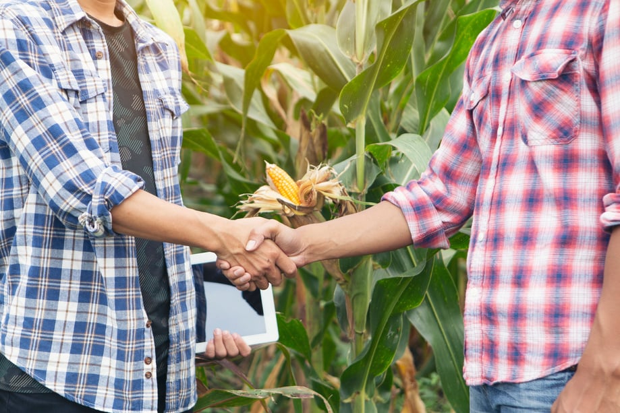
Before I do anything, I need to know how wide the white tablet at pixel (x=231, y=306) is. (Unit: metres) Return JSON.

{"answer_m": 0.20}

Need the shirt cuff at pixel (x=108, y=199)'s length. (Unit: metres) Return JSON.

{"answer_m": 0.12}

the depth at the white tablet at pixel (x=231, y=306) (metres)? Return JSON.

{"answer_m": 1.99}

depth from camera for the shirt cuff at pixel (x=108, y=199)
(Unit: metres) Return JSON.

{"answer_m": 1.60}

